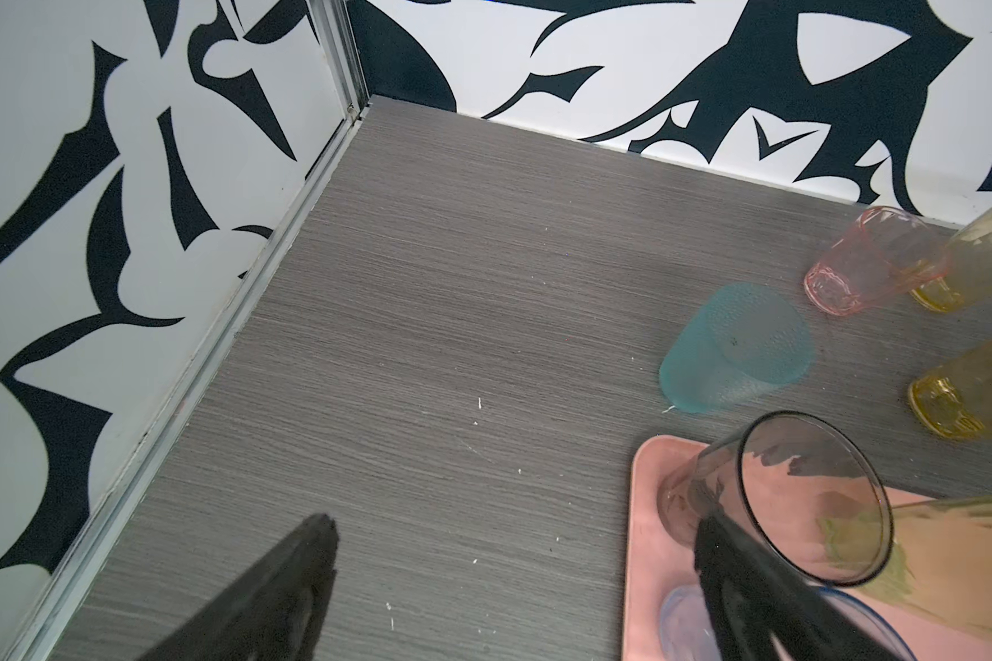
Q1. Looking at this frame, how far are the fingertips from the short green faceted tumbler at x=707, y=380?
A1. 26.3 centimeters

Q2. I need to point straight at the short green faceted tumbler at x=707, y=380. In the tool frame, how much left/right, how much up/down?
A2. right by 16.0 centimeters and down by 8.9 centimeters

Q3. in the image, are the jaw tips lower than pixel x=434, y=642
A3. no

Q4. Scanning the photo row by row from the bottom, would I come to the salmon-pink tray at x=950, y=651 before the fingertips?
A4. yes

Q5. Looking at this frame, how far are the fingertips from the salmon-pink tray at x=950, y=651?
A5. 44.7 centimeters

